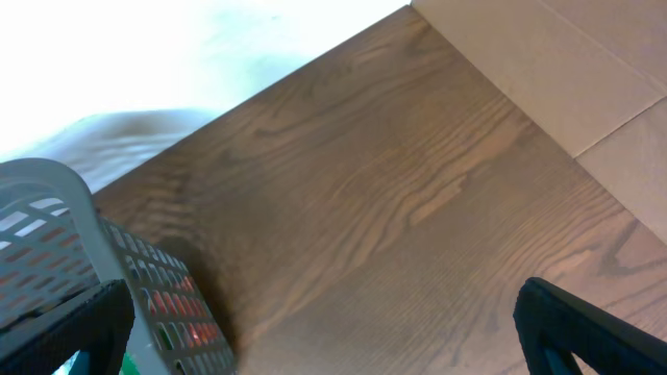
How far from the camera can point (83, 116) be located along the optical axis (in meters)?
0.450

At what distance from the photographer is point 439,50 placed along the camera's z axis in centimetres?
62.4

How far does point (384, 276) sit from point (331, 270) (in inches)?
3.05

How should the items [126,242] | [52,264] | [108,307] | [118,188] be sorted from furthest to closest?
1. [118,188]
2. [52,264]
3. [126,242]
4. [108,307]

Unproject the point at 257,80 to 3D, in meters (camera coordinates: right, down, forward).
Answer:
(-0.128, -0.186, 0.597)

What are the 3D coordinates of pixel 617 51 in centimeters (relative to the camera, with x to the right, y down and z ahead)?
(40.5, -19.0, 47.3)

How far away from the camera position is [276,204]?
0.547m

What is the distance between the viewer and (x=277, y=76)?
2.033ft

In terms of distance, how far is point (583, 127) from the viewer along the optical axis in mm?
512

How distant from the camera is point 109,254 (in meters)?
0.246

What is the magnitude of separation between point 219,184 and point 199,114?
12.8 cm

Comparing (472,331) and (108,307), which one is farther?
(472,331)

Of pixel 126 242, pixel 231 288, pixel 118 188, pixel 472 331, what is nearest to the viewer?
pixel 126 242

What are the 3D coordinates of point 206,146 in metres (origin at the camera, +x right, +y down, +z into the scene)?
(-0.217, -0.070, 0.593)

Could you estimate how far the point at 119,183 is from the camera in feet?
1.907

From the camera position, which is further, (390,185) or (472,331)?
(390,185)

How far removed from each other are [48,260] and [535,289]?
0.471m

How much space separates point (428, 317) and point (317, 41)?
1.609 feet

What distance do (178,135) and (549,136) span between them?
627 millimetres

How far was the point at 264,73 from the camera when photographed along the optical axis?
1.940ft

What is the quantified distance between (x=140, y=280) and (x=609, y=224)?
0.618m

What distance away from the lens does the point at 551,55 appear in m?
0.509
